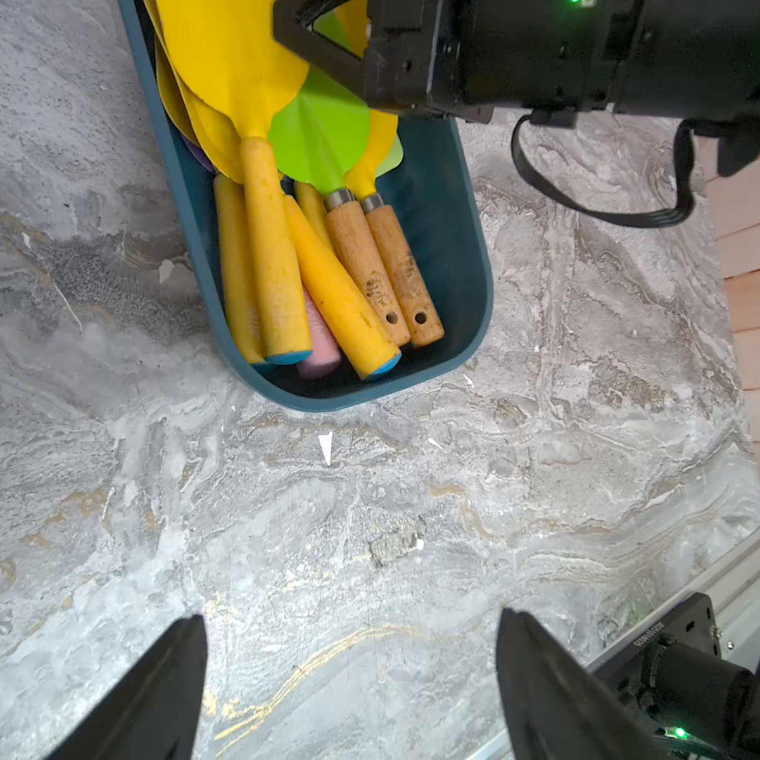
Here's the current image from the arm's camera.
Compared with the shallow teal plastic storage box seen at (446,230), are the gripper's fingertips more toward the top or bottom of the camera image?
bottom
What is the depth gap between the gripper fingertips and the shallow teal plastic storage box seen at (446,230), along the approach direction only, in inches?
roughly 8 in
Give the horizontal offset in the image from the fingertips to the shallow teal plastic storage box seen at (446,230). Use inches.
right by 2 in
